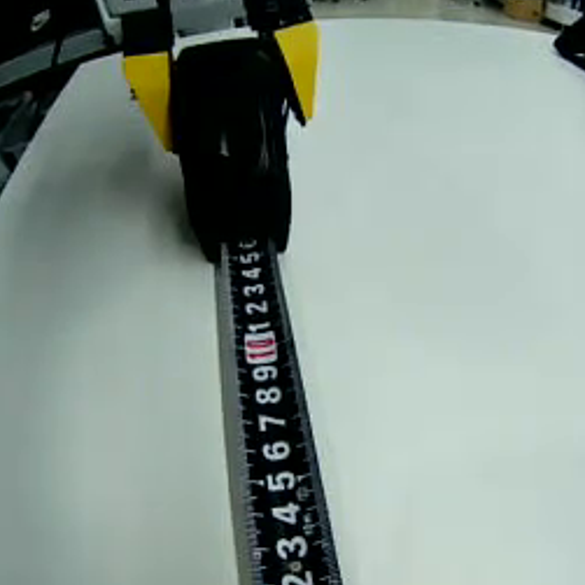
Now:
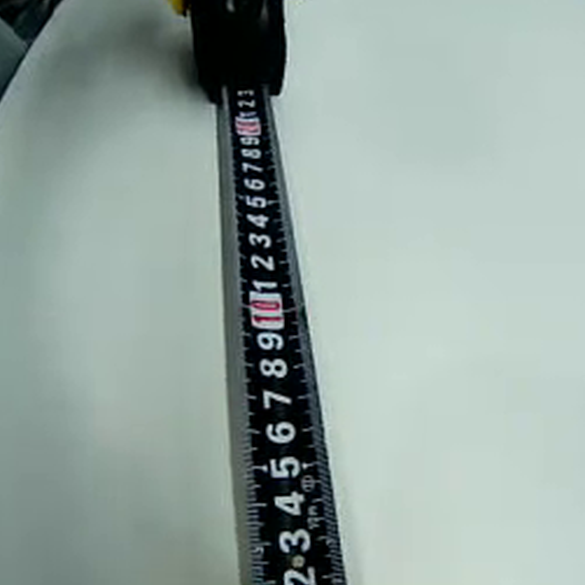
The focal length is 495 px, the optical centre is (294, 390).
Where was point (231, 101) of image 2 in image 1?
[232, 256]
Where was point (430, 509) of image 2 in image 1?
out of view
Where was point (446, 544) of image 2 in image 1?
out of view
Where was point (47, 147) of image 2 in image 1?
[31, 294]
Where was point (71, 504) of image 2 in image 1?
out of view
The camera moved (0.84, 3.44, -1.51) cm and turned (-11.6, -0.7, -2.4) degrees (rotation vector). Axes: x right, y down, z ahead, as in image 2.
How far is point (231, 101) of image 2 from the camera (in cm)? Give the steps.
In image 1: (232, 256)
Lens distortion: too large to triangulate
Depth ≈ 19.9 cm
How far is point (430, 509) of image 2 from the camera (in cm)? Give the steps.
In image 1: out of view, so can't triangulate
Depth ≈ 13.8 cm
